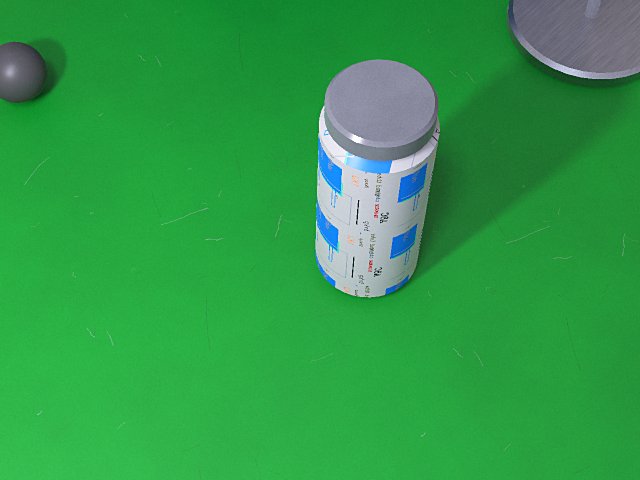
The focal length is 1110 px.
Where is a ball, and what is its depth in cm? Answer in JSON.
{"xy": [21, 72], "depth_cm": 71.4}
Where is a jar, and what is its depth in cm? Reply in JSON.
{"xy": [374, 175], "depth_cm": 55.8}
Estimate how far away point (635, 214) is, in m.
0.704
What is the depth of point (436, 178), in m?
0.716
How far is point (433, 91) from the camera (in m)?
0.560
